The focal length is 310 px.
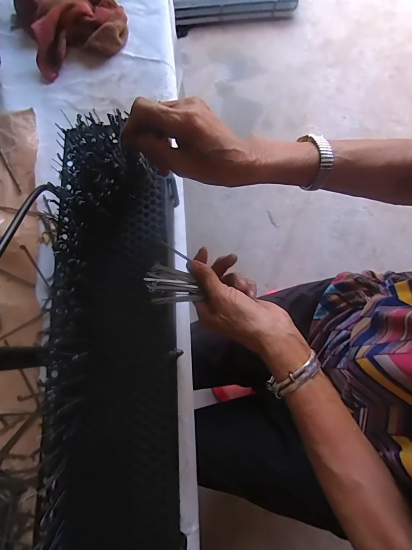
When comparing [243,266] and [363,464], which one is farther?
[243,266]

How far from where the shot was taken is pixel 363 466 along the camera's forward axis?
0.950 feet

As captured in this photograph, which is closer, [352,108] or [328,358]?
[328,358]

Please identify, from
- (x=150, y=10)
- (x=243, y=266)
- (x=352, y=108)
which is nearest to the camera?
(x=150, y=10)

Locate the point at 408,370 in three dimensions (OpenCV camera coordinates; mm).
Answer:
(171, 81, 277)

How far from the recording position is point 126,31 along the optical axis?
22.29 inches

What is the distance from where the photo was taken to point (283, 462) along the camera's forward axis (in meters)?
0.47

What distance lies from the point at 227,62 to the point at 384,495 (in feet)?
5.09

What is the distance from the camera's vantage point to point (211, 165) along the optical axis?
30.6 cm

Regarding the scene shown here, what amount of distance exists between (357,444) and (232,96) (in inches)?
54.21

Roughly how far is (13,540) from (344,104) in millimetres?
1599

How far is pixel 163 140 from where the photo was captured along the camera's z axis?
11.97 inches

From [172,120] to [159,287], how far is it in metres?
0.18

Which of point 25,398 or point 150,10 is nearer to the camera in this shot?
point 25,398

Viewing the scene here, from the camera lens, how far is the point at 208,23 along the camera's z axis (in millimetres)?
1367

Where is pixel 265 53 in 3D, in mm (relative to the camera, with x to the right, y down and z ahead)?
(259, -974, 1357)

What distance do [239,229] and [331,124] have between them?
64.2 cm

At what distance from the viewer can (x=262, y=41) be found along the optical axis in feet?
4.52

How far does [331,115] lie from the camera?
1289mm

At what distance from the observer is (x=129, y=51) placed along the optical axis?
22.09 inches

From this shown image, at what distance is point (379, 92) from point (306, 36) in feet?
1.36

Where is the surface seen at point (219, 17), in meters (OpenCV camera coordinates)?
(0.058, -1.150, 1.364)

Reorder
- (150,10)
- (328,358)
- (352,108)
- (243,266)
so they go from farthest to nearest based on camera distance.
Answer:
(352,108) > (243,266) > (150,10) > (328,358)
